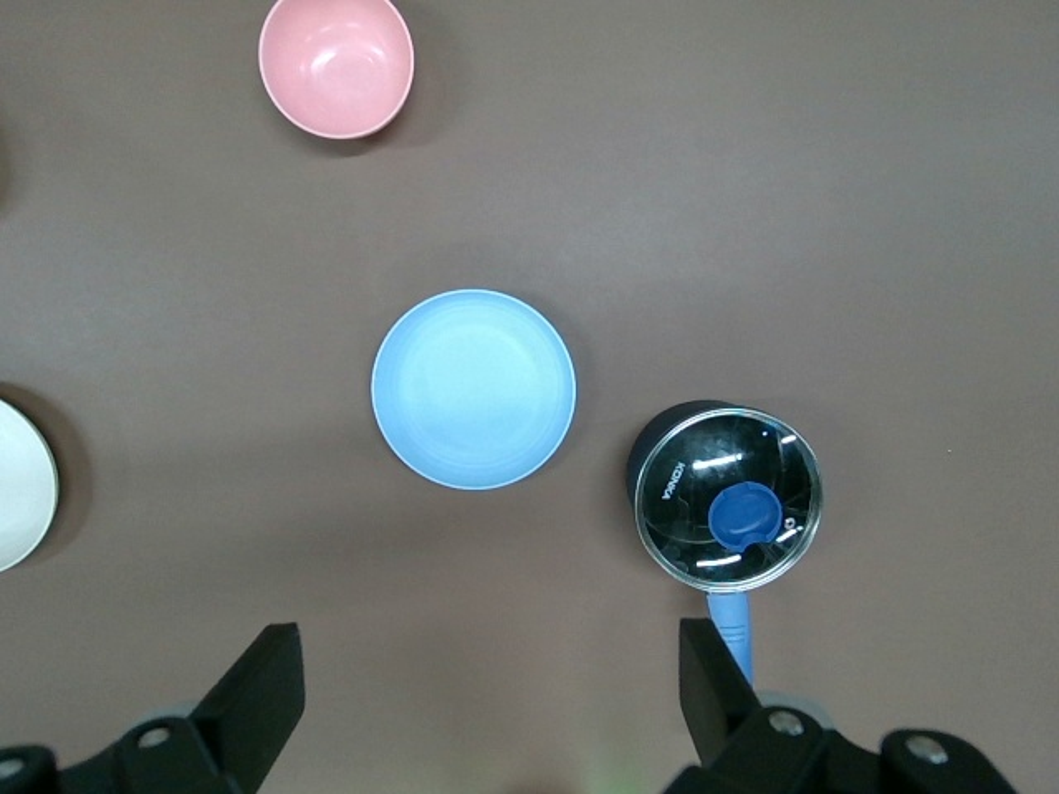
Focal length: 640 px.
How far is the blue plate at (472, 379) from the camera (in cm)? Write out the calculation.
Real size: about 19.7 cm
Opposite edges: (373, 389), (575, 389)
Size in pixels = 575 - 373 = 202 px
Depth = focal length * real size / size in pixels = 640 * 19.7 / 202 = 62.4 cm
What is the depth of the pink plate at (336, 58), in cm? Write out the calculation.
Real size: about 13.4 cm
Opposite edges: (260, 69), (412, 69)
Size in pixels = 412 - 260 = 152 px
Depth = focal length * real size / size in pixels = 640 * 13.4 / 152 = 56.4 cm
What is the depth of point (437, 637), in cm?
67.5
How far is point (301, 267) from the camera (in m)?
0.630
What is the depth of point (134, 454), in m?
0.653
